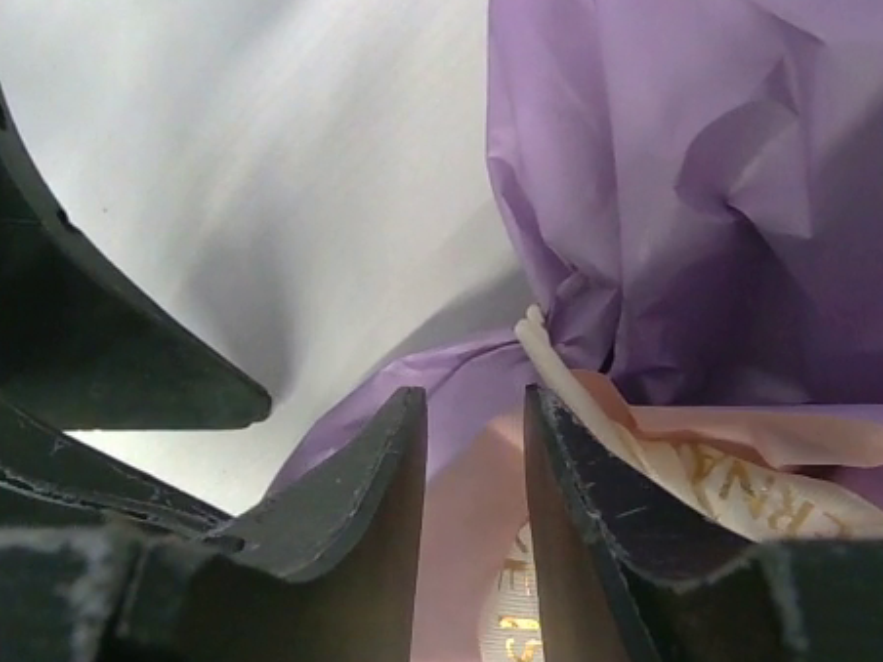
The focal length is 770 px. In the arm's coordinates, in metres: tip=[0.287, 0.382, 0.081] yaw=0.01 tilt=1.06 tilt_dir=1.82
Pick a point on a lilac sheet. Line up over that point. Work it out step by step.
Lilac sheet: pixel (794, 71)
Spot straight below the gripper: (512, 402)
Error right in the image ≈ 0.062 m
Error up in the image ≈ 0.063 m
Image right, in the arm's axes = (cos(yaw), sin(yaw)) = (cos(0.01), sin(0.01)) = (1.000, 0.010)
Image up, in the arm's axes = (-sin(yaw), cos(yaw)) = (-0.010, 1.000)
Move = error right * image right + error up * image up = 0.062 * (1.000, 0.010) + 0.063 * (-0.010, 1.000) = (0.061, 0.064) m
New position = tip + move = (0.287, 0.382) + (0.061, 0.064) = (0.348, 0.446) m
Distance to move = sqrt(0.061^2 + 0.064^2) = 0.088 m
Lined up to begin with (within 0.02 m)? 0.088 >= 0.02, so no
